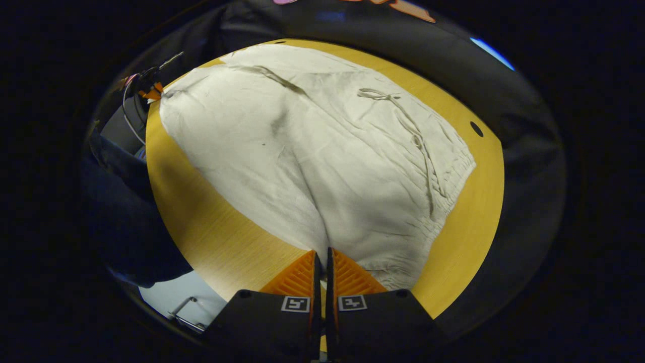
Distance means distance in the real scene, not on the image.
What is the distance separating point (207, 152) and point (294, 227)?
166 millimetres

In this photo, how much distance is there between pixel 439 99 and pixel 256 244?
56.3cm

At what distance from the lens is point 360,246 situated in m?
0.159

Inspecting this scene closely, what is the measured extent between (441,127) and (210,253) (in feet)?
1.522

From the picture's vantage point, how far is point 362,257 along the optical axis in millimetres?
156

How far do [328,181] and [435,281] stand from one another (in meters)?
0.240

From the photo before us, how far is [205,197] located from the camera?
17.3 cm

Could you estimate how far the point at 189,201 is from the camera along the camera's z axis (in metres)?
0.170

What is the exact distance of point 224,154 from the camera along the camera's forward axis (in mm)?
179

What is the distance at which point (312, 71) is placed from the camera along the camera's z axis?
265mm

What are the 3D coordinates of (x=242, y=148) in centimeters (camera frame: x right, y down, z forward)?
(-10.1, -5.4, 18.2)

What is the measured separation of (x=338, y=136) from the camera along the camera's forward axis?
0.663 feet

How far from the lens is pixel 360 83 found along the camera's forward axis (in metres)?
0.284

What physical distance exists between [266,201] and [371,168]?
127 millimetres

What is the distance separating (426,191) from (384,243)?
97 millimetres

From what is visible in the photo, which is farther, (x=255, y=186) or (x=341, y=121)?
(x=341, y=121)

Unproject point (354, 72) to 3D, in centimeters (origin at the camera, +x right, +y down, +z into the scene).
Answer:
(7.8, -31.5, 29.8)

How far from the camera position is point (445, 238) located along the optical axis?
17.7 cm

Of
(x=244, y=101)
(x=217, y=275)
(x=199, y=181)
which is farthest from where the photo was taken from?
(x=244, y=101)

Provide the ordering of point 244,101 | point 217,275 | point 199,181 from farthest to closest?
point 244,101, point 199,181, point 217,275

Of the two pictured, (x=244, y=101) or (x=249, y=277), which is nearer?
(x=249, y=277)

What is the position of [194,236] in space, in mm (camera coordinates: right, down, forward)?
(-171, 76, 157)

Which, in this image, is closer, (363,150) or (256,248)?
(256,248)
